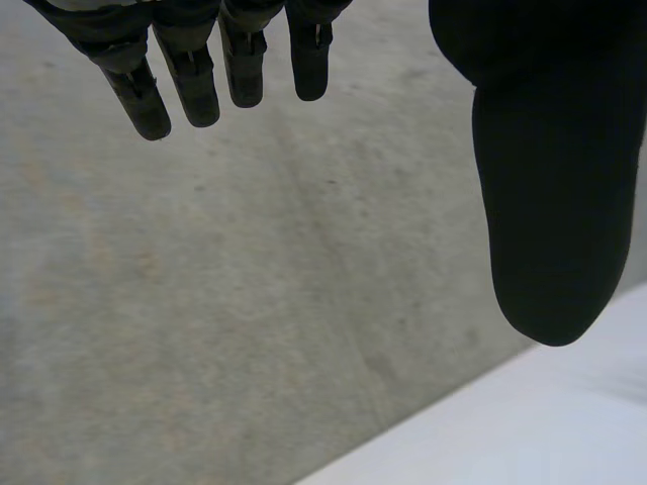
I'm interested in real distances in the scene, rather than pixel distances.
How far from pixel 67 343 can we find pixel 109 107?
0.363 m

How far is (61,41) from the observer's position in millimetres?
615

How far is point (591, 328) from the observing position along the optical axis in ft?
2.408

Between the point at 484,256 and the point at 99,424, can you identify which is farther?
the point at 484,256

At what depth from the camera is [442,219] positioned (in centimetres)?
73.4

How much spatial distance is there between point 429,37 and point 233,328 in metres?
0.657

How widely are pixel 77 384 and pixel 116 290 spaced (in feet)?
0.464

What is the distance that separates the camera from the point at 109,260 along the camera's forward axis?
593 mm

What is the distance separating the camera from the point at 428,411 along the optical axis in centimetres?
67.5

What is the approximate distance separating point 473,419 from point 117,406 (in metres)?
0.535

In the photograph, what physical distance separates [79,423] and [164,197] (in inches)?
13.75

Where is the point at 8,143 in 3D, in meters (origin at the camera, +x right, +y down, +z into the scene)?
(-0.466, -0.150, 0.580)

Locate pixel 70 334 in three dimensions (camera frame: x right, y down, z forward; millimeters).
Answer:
(-367, 129, 568)

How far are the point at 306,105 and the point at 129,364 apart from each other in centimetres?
50.7

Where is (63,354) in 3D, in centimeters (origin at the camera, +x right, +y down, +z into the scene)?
(-37.4, 15.5, 56.3)

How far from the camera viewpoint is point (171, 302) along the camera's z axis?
0.607m

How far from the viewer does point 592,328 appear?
2.408 ft

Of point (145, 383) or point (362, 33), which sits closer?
point (145, 383)

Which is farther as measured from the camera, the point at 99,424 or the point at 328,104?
the point at 328,104

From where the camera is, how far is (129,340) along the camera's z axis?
23.08 inches

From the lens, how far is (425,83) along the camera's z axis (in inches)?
29.79
